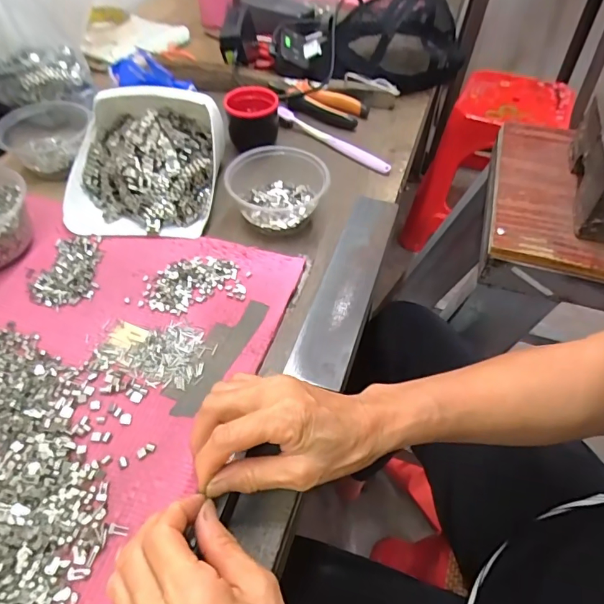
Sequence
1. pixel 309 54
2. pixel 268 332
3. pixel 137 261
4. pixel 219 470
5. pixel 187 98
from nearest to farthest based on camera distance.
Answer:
pixel 219 470 < pixel 268 332 < pixel 137 261 < pixel 187 98 < pixel 309 54

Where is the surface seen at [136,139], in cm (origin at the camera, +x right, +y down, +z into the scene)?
(-17.7, -17.4, 48.4)

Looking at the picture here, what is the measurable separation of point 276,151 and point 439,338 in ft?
1.03

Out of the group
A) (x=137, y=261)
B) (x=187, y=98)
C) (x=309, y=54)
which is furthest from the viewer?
(x=309, y=54)

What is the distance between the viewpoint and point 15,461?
0.32m

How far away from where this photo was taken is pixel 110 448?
328mm

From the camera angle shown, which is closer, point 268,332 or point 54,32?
point 268,332

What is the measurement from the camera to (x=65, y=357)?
377mm

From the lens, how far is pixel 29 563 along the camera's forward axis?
279 mm

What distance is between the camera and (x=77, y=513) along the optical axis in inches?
11.84

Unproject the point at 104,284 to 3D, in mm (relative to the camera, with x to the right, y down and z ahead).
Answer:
(-186, -16, 427)

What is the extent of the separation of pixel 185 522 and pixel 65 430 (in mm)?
139

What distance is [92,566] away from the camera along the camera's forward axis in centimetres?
28.4

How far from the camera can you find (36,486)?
0.30 metres

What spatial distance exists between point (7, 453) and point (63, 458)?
0.04 meters

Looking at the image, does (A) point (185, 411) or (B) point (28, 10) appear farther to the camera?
(B) point (28, 10)

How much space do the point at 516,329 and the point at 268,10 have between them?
0.65 metres

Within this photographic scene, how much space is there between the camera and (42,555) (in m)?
0.28

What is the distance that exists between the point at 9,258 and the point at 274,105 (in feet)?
1.09

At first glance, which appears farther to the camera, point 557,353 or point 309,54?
point 309,54

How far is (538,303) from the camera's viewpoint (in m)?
0.57

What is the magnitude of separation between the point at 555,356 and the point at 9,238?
480 mm

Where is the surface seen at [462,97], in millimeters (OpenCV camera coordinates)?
(437, -555, 1231)
